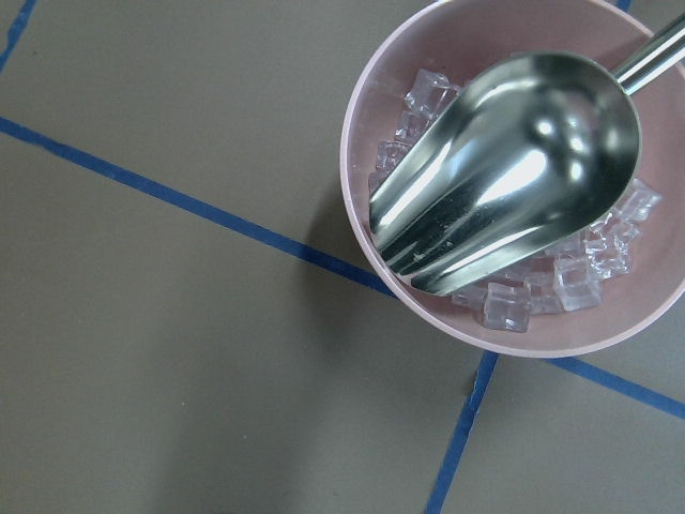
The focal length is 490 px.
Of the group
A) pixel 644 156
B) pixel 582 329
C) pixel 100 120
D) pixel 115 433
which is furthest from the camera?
pixel 100 120

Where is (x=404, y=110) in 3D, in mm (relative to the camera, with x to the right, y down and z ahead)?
(39, -93, 317)

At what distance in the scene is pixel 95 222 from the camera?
342mm

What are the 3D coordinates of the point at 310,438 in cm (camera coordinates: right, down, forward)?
(-2.2, 12.2, 32.9)

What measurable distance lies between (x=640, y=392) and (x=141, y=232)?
36.0 cm

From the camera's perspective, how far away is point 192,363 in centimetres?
33.3

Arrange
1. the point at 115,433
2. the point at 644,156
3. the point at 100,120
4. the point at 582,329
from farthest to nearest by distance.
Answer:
the point at 100,120 → the point at 115,433 → the point at 644,156 → the point at 582,329

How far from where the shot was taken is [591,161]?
262 mm

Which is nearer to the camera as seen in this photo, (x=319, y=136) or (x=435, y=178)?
(x=435, y=178)

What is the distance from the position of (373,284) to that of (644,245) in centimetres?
16.9

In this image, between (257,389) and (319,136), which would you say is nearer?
(257,389)

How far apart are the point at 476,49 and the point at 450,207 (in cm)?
10.7

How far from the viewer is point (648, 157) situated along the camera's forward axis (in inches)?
11.98

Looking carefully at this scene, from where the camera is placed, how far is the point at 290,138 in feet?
1.16

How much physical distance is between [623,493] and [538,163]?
23.3 centimetres

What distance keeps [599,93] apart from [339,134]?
6.57 inches

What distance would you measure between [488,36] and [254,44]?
16.5 centimetres

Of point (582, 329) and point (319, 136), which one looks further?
point (319, 136)

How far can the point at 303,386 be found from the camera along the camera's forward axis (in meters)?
0.33

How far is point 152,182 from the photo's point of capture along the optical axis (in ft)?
1.14

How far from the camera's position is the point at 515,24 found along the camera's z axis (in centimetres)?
29.4

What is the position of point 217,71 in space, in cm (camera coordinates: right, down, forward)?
(-9.1, -13.3, 35.7)

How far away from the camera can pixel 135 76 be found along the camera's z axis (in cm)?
35.5
